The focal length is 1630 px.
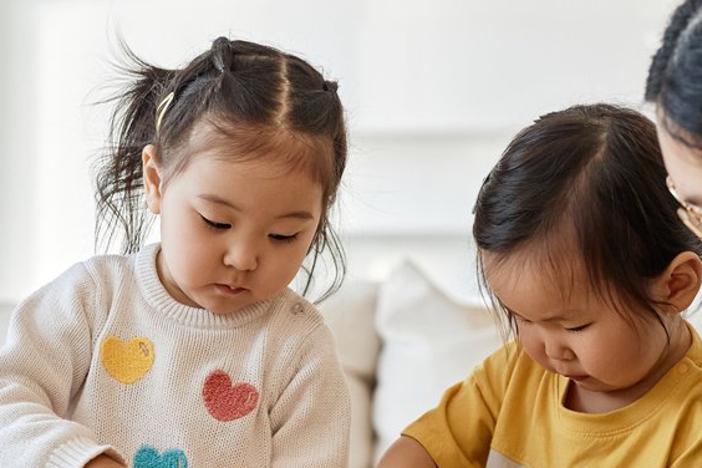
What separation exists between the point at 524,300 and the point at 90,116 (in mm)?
5669

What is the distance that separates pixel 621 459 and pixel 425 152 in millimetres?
5465

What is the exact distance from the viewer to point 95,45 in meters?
7.29

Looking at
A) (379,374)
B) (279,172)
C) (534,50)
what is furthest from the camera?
(534,50)

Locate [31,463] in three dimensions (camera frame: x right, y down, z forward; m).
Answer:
(-0.26, 0.19, 1.35)

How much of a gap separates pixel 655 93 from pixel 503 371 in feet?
1.59

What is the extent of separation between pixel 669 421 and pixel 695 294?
12cm

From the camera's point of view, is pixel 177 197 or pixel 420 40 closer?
pixel 177 197

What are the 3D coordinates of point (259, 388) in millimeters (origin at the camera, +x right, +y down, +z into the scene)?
(-84, 144, 1522)

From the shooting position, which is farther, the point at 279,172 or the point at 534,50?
the point at 534,50

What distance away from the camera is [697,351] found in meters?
1.52

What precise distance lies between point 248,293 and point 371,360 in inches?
57.3

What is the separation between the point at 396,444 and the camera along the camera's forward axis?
1.58m

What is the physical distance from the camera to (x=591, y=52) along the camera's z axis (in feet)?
22.2

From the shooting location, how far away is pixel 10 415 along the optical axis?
4.64 ft

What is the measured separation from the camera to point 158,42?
7.14m

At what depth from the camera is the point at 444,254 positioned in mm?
6800

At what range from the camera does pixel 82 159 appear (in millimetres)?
7303

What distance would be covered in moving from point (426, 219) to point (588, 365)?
541 centimetres

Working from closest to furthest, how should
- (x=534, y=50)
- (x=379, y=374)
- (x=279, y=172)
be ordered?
(x=279, y=172), (x=379, y=374), (x=534, y=50)

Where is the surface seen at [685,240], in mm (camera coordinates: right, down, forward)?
(302, 6, 1462)

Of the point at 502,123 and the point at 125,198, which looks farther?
the point at 502,123

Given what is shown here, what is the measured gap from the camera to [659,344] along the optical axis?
1.48m
